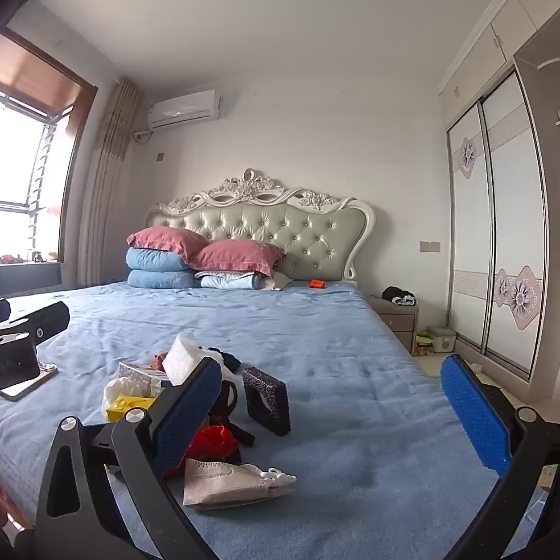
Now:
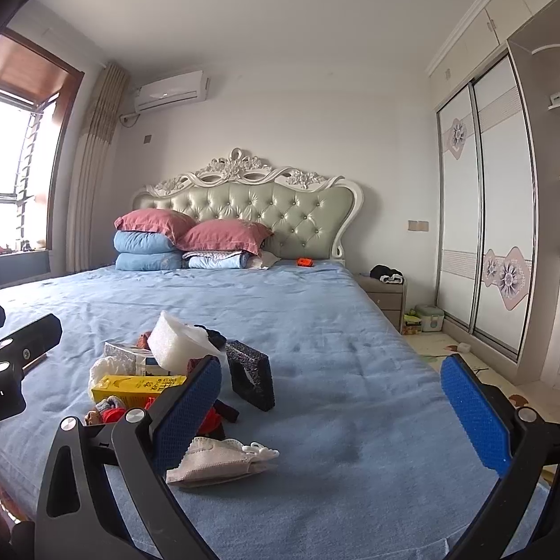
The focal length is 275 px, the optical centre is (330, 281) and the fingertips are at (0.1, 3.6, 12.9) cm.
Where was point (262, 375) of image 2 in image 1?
[279, 402]
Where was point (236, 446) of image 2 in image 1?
[255, 472]
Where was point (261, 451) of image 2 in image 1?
[279, 476]
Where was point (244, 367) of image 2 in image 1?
[260, 393]
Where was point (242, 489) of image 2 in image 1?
[260, 512]
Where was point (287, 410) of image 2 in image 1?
[304, 436]
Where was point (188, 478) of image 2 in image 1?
[206, 501]
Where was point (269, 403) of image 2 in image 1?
[285, 428]
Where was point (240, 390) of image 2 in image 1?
[256, 415]
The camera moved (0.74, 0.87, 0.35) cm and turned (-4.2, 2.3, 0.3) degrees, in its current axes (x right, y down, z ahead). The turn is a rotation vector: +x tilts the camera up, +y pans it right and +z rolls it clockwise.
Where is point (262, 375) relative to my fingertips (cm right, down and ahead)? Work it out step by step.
In image 1: (279, 402)
Lens distortion: small
Corrected for the turn = (279, 402) rotated by (4.2, -2.3, -0.3) degrees = (270, 380)
Disparity in x = 270 - 262 = 8 px, too small to triangulate
Depth by eye ~ 27.0 cm
Right of the camera ~ -7.1 cm
Down from the camera ~ 9.9 cm
From the fingertips = (right, down, depth) - fingertips = (-7.1, 9.9, 27.0) - (0.1, 3.6, 12.9) = (-7.2, 6.3, 14.1) cm
Between the fingers? no
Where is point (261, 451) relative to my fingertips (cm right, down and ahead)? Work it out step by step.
In image 1: (279, 476)
Lens distortion: too large to triangulate
Depth by eye ~ 17.9 cm
Right of the camera ~ -5.3 cm
Down from the camera ~ 13.2 cm
From the fingertips = (right, down, depth) - fingertips = (-5.3, 13.2, 17.9) - (0.1, 3.6, 12.9) = (-5.4, 9.6, 5.0) cm
Between the fingers? no
